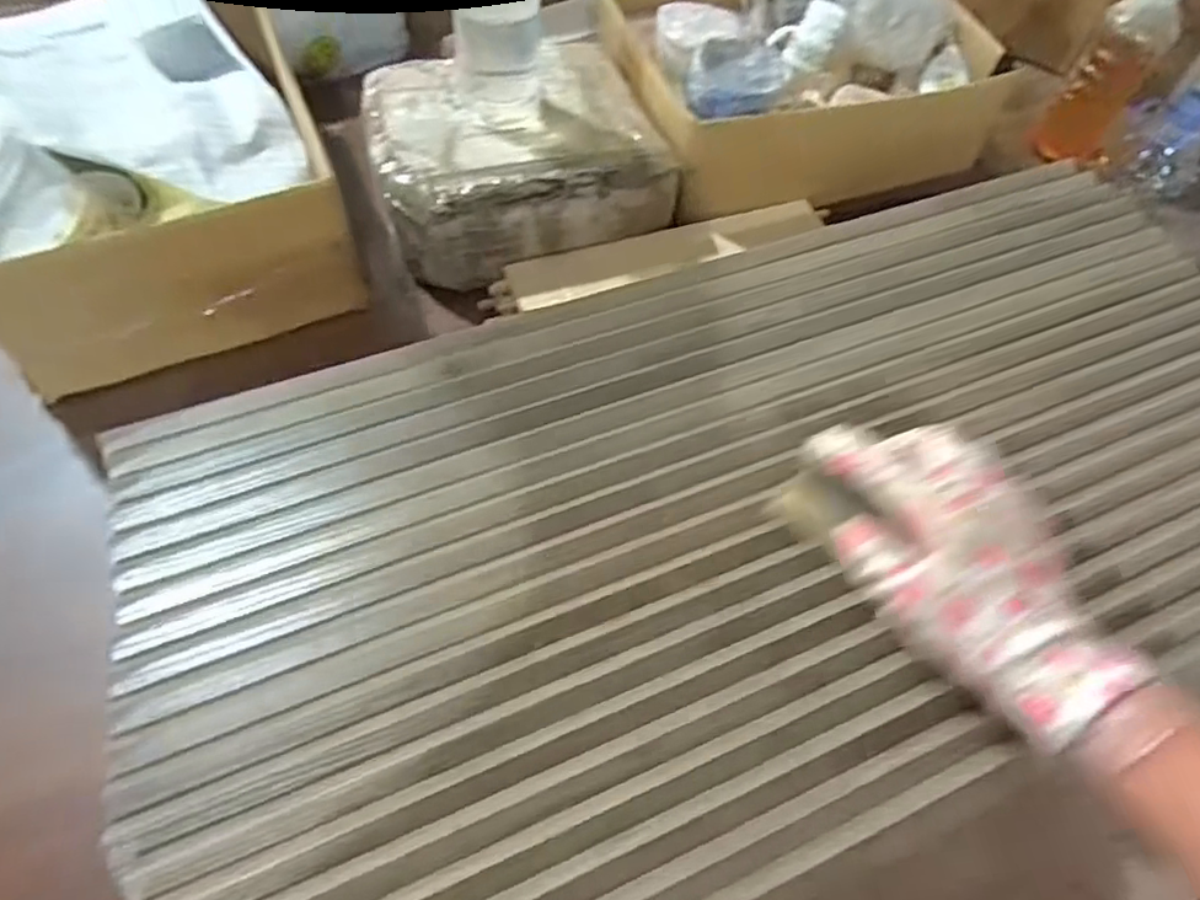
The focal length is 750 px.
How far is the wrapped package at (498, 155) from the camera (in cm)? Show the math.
Edges: (381, 208), (648, 120)
True size ≈ 23.9 cm
Size in pixels = √((648 − 381)² + (208 − 120)²) = 281 px
Distance = focal length × true size / size in pixels = 750 × 23.9 / 281 = 63.8 cm
